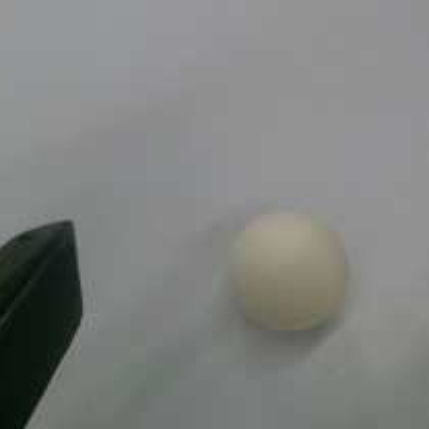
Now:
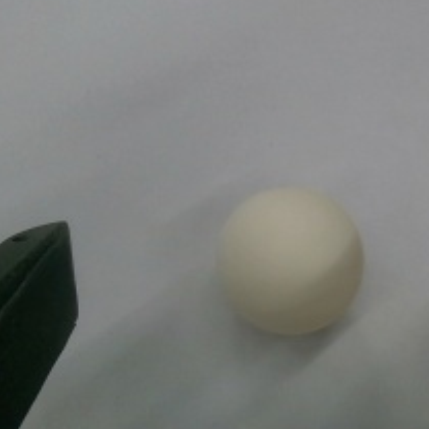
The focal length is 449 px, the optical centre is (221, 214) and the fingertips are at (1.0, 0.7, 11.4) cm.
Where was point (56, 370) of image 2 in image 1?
[64, 369]
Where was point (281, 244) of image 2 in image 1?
[281, 256]
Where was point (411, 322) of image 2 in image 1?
[396, 324]
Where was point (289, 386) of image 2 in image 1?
[288, 379]
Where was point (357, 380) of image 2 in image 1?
[349, 373]
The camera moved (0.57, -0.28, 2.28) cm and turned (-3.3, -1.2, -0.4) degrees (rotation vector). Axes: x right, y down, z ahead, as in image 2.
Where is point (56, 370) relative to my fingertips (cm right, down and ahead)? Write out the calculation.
Same point in image 1: (64, 369)
Lens distortion: small
With the camera's turn undone = (64, 369) rotated by (3.3, 1.2, 0.4) degrees = (76, 339)
Parallax in y = 339 - 370 = -31 px
Pixels from centre = 339 - 214 = 125 px
Depth = (focal length * move down - pixels from centre * move ahead) / parallax = (449 * (-0.28) - 125 * 2.28) / (-31) = (-125.72 - 285) / (-31) = -410.72 / (-31) = 13.2 cm
Right of the camera = (x - centre x) * depth / focal length = (56 - 221) * 13.2 / 449 = -4.9 cm
Down from the camera = (y - centre y) * depth / focal length = (370 - 214) * 13.2 / 449 = 4.6 cm
Offset = (right, down, depth) - fingertips = (-4.9, 4.6, 13.2) - (1.0, 0.7, 11.4) = (-5.9, 3.9, 1.8) cm
Is that point where the fingertips would close? no
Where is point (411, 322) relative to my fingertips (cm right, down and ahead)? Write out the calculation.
Same point in image 1: (396, 324)
Lens distortion: small
With the camera's turn undone = (396, 324) rotated by (3.3, 1.2, 0.4) degrees = (404, 299)
Parallax in y = 299 - 322 = -23 px
Pixels from centre = 299 - 214 = 85 px
Depth = (focal length * move down - pixels from centre * move ahead) / parallax = (449 * (-0.28) - 85 * 2.28) / (-23) = (-125.72 - 193.8) / (-23) = -319.52 / (-23) = 13.9 cm
Right of the camera = (x - centre x) * depth / focal length = (411 - 221) * 13.9 / 449 = 5.9 cm
Down from the camera = (y - centre y) * depth / focal length = (322 - 214) * 13.9 / 449 = 3.3 cm
Offset = (right, down, depth) - fingertips = (5.9, 3.3, 13.9) - (1.0, 0.7, 11.4) = (4.9, 2.6, 2.5) cm
Is that point where the fingertips would close? no
